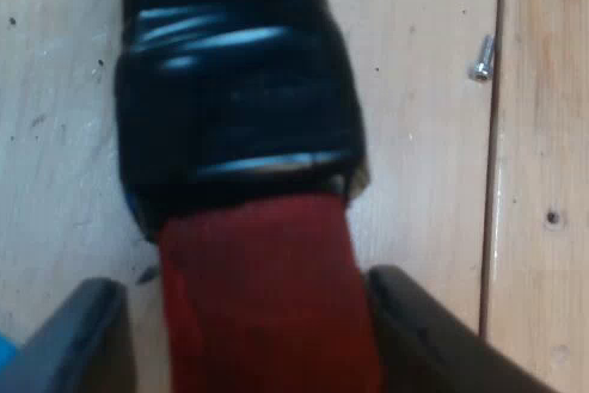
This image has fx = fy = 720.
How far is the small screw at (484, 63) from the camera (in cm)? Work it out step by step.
True size ≈ 1.2 cm
Edges: (478, 80), (494, 40)
Size in the image = √((494 − 478)² + (80 − 40)²) = 43 px
Distance from the camera = focal length × true size ÷ size in the image = 720 × 1.2 ÷ 43 = 20.1 cm
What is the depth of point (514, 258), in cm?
19.5
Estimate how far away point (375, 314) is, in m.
0.11
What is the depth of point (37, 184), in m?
0.20
